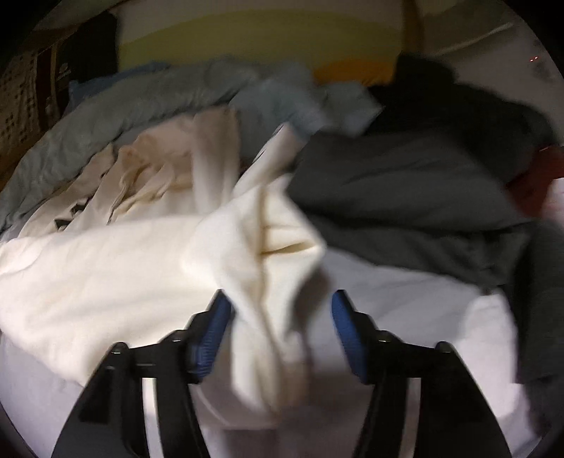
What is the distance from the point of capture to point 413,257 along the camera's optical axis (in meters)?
0.18

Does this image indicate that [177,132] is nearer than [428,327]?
No

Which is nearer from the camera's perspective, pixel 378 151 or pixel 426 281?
pixel 426 281

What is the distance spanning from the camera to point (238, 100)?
50.1cm

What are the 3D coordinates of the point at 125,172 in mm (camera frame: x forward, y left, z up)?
(284, 261, 110)

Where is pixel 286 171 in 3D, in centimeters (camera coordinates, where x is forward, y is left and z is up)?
(22.3, -0.5, 7.1)

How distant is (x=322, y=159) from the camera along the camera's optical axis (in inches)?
8.49

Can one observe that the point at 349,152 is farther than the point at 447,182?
Yes

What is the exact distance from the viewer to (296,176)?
206 millimetres

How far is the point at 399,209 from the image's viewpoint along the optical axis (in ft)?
0.56

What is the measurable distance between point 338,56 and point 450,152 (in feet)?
2.88

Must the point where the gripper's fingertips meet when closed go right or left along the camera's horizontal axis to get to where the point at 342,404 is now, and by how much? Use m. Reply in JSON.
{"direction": "right", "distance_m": 0.038}

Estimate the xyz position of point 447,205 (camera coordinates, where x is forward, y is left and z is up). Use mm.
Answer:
(149, -147, 29)

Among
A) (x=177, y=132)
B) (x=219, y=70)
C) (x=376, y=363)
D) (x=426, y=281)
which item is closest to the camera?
(x=376, y=363)

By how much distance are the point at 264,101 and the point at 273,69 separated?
0.23 metres

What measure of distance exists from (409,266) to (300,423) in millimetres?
167

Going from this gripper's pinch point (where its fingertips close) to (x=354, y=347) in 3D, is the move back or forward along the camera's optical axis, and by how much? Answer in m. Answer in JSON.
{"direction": "back", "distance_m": 0.049}

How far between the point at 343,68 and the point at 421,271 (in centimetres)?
83.4

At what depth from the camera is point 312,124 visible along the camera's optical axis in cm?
42.7

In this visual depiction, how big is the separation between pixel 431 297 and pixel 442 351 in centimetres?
11.5

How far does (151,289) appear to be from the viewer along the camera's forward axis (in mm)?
138

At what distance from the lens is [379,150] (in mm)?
219

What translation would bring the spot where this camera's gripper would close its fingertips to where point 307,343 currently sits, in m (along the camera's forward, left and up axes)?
(0.013, -0.018, -0.039)

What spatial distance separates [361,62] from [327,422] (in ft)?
3.35

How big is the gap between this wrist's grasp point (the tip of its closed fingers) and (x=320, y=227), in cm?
10.6

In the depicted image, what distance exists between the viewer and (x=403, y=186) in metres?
0.17

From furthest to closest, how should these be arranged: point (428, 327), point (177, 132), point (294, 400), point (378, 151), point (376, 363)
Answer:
1. point (177, 132)
2. point (378, 151)
3. point (428, 327)
4. point (294, 400)
5. point (376, 363)
